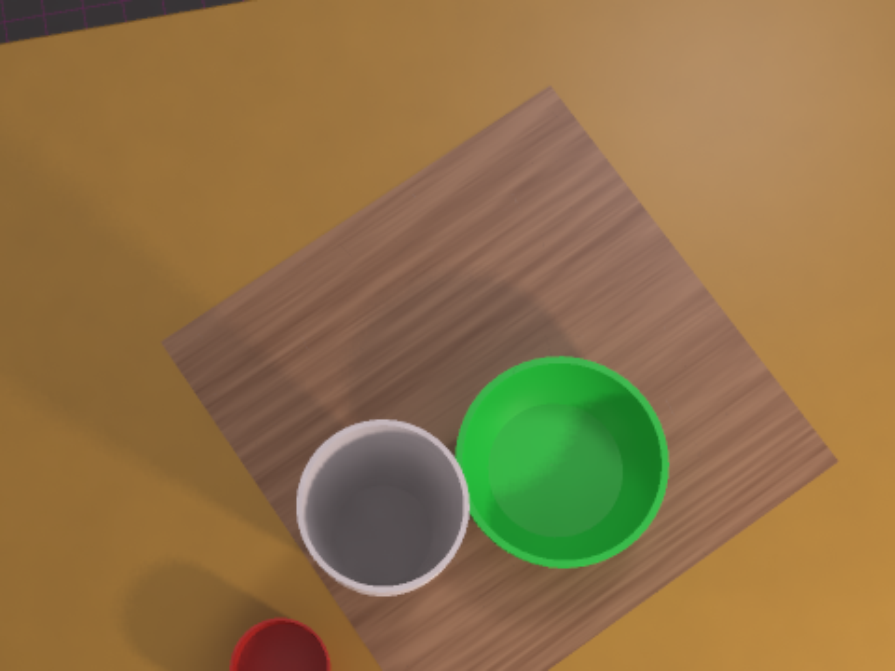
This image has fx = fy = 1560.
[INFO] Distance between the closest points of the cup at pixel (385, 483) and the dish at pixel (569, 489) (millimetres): 10 mm
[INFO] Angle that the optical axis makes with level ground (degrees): 76 deg
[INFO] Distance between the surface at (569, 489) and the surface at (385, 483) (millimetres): 111 mm
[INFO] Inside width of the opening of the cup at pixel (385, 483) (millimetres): 83 mm
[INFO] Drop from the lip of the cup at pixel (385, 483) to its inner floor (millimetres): 137 mm
